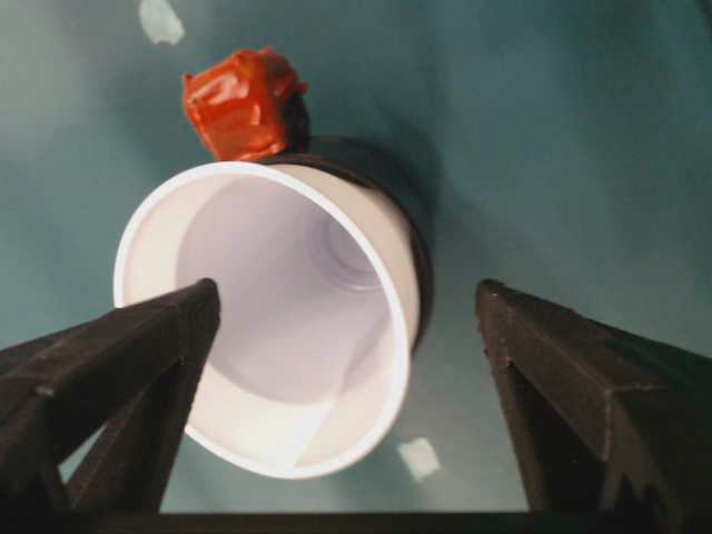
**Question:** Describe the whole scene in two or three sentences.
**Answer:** A white cup, with something dark around its far side, is seen from above on a teal surface between two dark gripper fingers. A shiny, crinkled red-orange piece sits next to it at the top. Two small pale patches lie on the surface, one near the top left and one below the cup.

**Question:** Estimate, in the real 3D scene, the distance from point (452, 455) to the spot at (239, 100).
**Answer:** 16.6 cm.

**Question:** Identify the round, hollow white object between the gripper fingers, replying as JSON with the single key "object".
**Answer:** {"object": "cup"}

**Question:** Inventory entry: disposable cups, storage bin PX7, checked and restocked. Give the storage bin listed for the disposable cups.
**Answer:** Bin PX7

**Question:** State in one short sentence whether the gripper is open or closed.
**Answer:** The gripper is open.

